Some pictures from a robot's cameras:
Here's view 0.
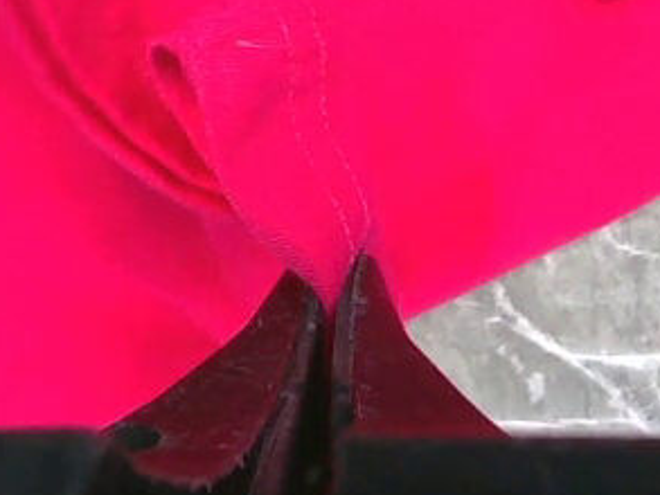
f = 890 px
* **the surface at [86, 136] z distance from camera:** 21.2 centimeters
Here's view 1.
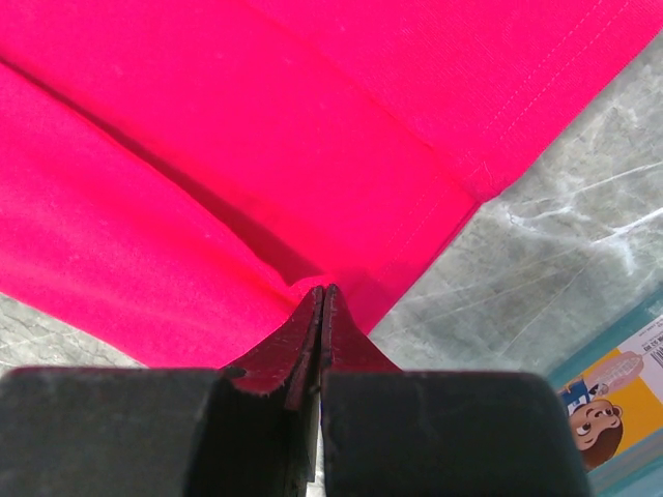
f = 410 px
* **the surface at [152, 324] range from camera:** 20.1 centimeters
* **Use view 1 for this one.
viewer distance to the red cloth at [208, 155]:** 17.4 centimeters
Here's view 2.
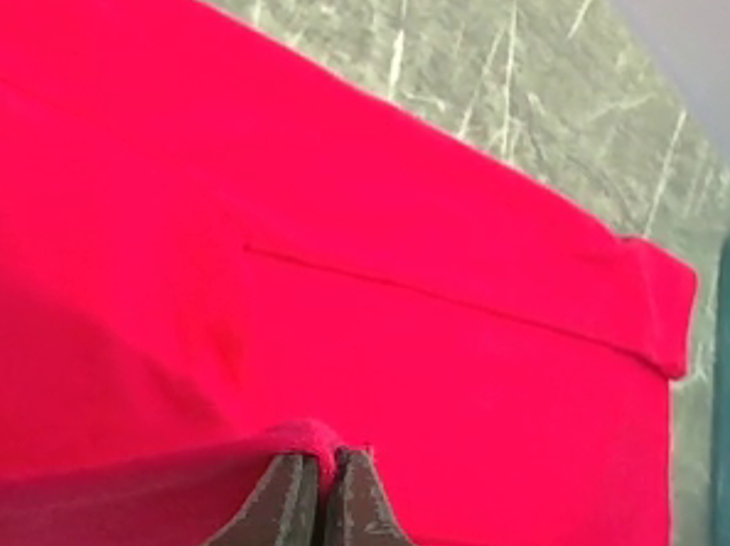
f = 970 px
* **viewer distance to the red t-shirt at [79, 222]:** 33.9 centimeters
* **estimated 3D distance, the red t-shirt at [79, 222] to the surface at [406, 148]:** 19.2 centimeters
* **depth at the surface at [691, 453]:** 71.3 centimeters
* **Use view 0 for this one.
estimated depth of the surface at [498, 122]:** 22.5 centimeters
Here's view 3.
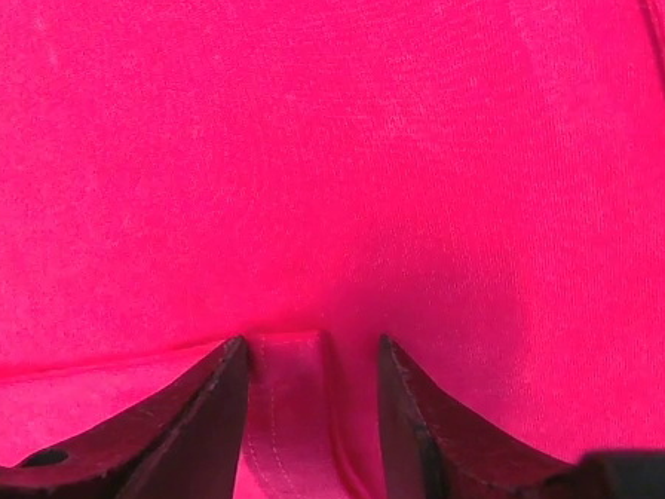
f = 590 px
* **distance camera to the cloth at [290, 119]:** 12.9 centimeters
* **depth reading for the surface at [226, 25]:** 12.3 centimeters
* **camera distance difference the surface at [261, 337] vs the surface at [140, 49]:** 2.2 centimeters
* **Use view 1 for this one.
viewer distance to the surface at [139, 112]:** 17.0 centimeters
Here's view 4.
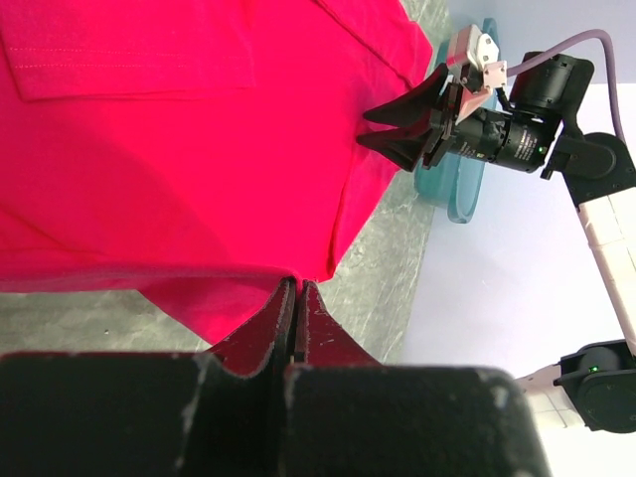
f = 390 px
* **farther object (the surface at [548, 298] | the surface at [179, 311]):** the surface at [548, 298]
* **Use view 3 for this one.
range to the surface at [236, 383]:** 12.7 centimeters
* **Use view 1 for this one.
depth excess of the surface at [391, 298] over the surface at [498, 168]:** 3.5 centimeters
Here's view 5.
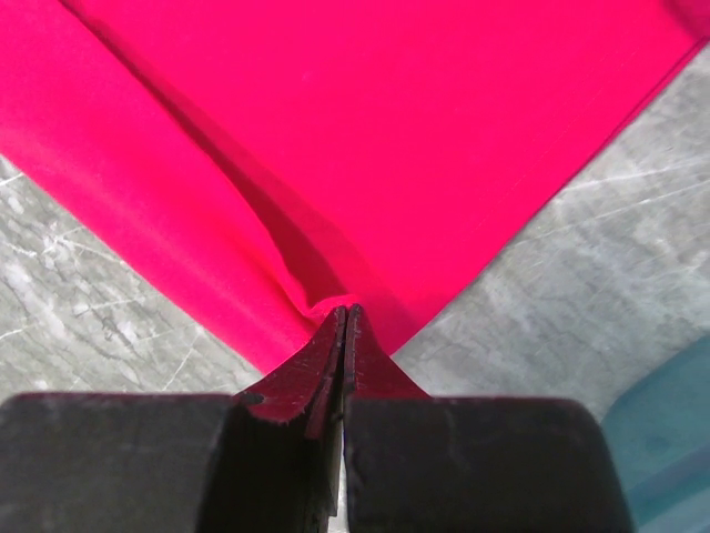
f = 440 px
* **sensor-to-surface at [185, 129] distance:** 18.4 centimeters
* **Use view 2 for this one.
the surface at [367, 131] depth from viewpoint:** 46.3 centimeters
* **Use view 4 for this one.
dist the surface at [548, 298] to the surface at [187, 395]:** 89.1 centimeters
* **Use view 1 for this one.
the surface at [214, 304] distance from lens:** 18.7 centimeters
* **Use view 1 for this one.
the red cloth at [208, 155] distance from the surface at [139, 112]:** 3.4 centimeters
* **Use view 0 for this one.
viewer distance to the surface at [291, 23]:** 15.1 centimeters
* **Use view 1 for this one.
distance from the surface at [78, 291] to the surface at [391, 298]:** 15.1 centimeters
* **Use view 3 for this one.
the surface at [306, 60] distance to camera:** 12.4 centimeters
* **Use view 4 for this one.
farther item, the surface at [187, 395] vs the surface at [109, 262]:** the surface at [109, 262]
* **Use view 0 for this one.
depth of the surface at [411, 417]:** 8.2 centimeters
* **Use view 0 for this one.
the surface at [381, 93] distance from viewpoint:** 21.9 centimeters
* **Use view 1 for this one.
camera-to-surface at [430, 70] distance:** 14.3 centimeters
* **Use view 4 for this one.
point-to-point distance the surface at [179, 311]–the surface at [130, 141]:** 11.2 centimeters
